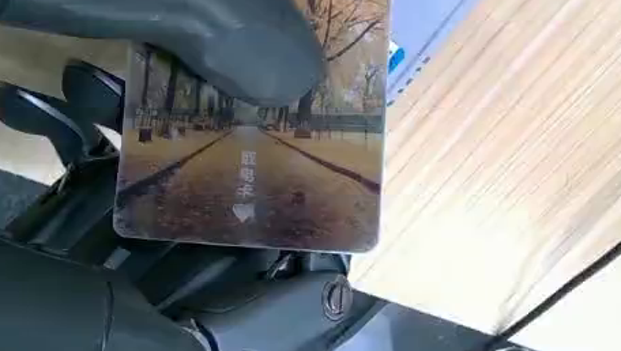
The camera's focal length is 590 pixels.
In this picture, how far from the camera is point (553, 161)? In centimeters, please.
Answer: around 25.5 centimeters
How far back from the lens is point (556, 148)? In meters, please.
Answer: around 0.251 meters
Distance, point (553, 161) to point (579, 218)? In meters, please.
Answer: around 0.046 meters
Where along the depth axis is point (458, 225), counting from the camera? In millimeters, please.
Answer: around 264 millimeters
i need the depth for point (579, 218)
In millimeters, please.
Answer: around 285 millimeters
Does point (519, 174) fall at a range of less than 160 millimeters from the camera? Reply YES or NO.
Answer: NO
